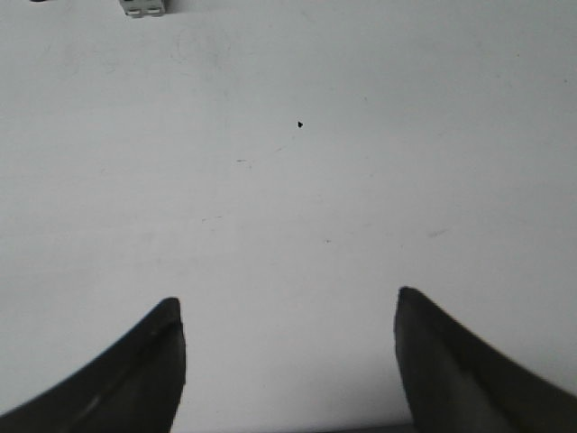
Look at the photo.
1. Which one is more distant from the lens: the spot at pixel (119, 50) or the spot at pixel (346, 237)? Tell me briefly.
The spot at pixel (119, 50), it's more distant.
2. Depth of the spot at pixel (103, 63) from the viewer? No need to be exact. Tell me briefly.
The spot at pixel (103, 63) sits about 38cm away.
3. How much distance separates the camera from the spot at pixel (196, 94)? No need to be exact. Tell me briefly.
Close to 37cm.
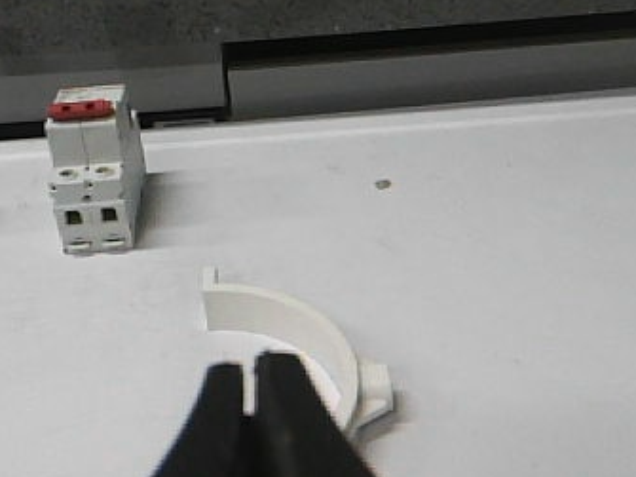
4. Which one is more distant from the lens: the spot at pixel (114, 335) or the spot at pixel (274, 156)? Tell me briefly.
The spot at pixel (274, 156), it's more distant.
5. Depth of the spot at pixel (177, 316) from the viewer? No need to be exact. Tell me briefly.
The spot at pixel (177, 316) sits about 42cm away.
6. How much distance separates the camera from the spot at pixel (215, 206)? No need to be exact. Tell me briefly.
Close to 50cm.
